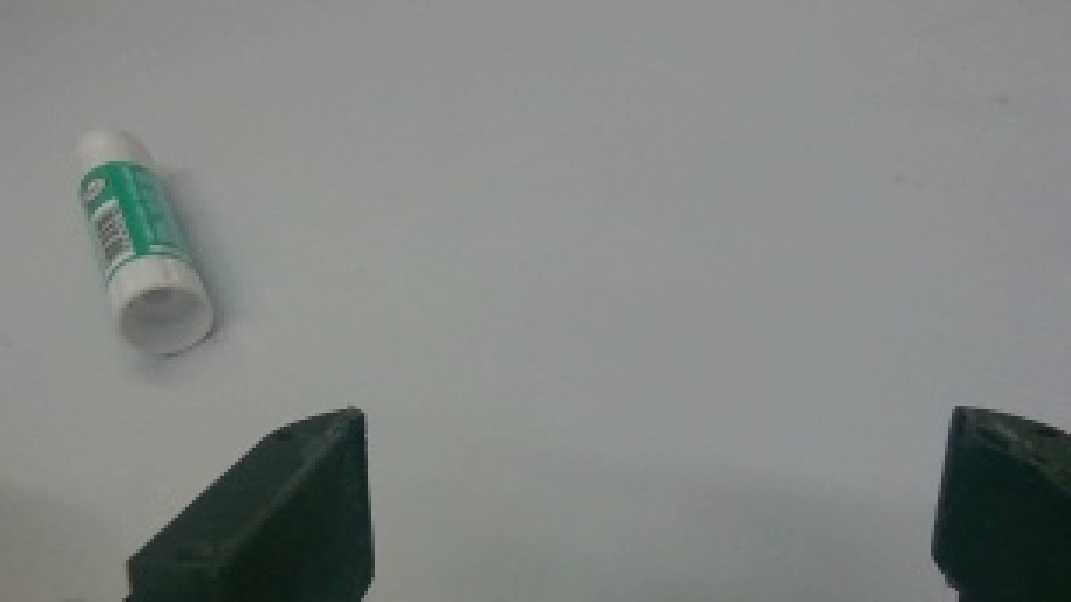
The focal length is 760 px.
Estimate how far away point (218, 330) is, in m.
0.227
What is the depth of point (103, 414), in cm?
21.4
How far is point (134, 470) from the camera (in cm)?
19.9
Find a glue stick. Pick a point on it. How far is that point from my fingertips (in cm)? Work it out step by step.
Where the fingertips would meet: pixel (643, 449), depth ≈ 11.2 cm
Glue stick: pixel (155, 285), depth ≈ 20.7 cm
Forward = object depth − fingertip depth = 20.7 − 11.2 = 9.5 cm
Right of the fingertips ≈ -12.6 cm
Down from the fingertips ≈ -3.9 cm
Distance = √(forward² + right² + down²) = √(9.5² + (-12.6)² + (-3.9)²) = 16.3 cm
